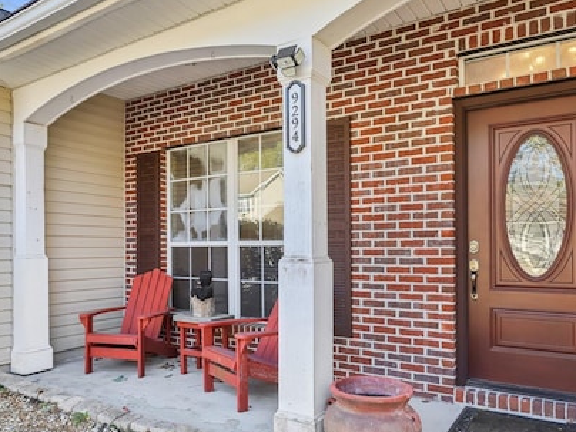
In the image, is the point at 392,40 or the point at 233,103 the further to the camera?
the point at 233,103

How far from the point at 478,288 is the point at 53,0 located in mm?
3387

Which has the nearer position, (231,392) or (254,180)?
(231,392)

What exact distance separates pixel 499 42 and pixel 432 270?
59.2 inches

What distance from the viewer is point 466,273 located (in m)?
3.20

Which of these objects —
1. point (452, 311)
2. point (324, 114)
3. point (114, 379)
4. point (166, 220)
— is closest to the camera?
point (324, 114)

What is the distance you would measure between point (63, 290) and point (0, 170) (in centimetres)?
129

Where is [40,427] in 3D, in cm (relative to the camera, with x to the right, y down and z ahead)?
(-158, 135, 282)

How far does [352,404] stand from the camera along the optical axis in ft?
7.26

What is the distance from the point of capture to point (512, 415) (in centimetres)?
288

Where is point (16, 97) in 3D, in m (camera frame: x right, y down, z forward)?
(-2.42, -1.05, 4.09)

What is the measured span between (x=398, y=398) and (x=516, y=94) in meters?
2.08

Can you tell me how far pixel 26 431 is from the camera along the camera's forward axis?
108 inches

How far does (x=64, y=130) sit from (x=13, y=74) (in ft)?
2.88

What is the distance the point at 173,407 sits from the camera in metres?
3.08

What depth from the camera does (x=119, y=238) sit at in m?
5.10

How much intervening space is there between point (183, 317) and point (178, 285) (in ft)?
1.74

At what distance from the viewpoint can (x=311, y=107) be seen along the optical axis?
8.15ft

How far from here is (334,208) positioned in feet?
11.7

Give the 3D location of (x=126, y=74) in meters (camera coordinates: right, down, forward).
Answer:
(-1.22, -1.05, 3.50)

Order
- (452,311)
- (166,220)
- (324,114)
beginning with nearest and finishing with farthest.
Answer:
(324,114), (452,311), (166,220)

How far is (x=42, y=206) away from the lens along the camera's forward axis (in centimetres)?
410

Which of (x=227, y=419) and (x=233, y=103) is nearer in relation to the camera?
(x=227, y=419)
